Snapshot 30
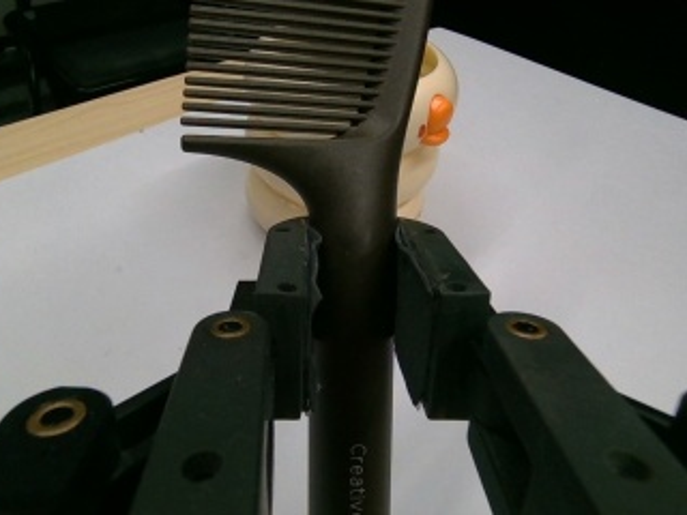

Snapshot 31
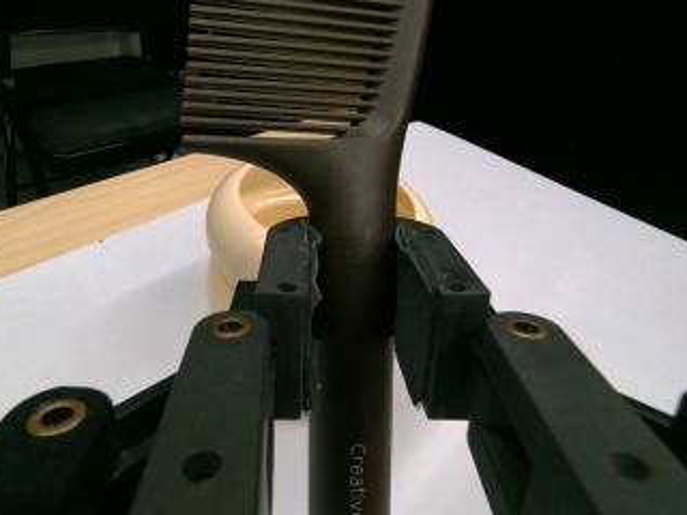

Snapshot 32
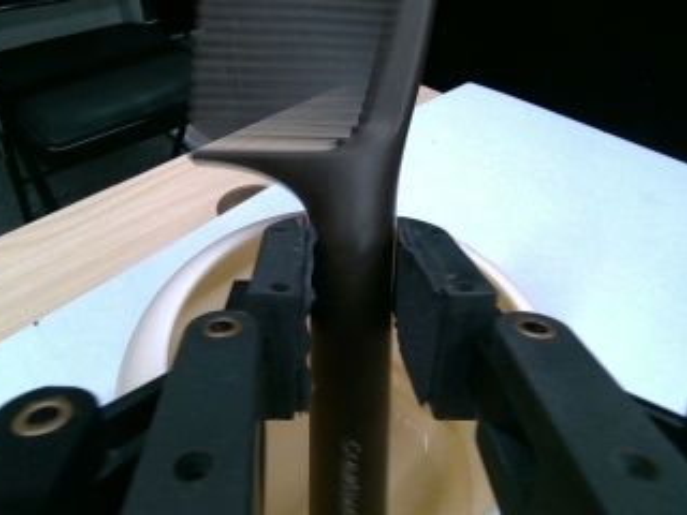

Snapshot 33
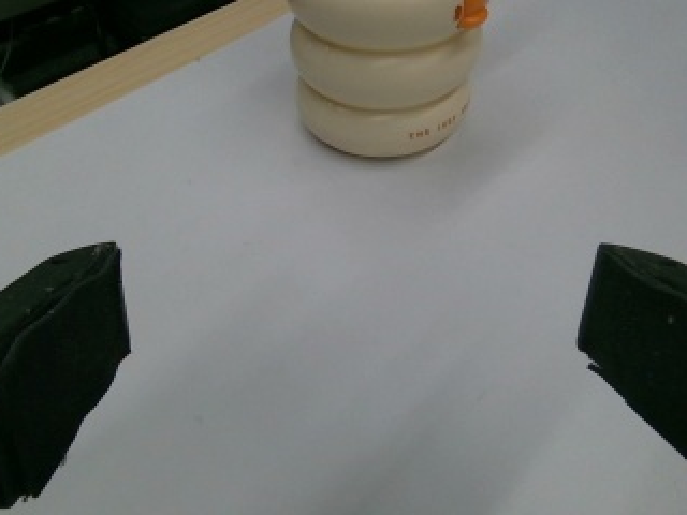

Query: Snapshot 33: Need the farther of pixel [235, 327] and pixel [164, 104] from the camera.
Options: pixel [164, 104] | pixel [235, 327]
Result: pixel [164, 104]
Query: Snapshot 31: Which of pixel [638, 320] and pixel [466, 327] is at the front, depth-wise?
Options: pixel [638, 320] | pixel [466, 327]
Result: pixel [466, 327]
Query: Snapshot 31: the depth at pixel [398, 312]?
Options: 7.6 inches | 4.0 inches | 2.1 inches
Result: 4.0 inches
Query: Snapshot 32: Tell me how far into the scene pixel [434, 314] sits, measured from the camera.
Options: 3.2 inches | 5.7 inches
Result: 3.2 inches
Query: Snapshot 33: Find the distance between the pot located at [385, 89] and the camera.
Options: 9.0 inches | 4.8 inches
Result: 9.0 inches
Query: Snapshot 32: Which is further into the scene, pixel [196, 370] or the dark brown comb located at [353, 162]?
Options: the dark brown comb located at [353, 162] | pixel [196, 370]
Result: the dark brown comb located at [353, 162]
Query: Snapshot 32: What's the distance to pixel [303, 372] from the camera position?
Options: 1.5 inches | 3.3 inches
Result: 3.3 inches
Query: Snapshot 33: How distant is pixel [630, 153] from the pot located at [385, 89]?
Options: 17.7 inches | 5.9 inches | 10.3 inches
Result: 5.9 inches
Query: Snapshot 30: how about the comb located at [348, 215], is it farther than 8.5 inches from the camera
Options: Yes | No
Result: No
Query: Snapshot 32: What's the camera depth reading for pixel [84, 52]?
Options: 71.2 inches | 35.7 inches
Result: 35.7 inches
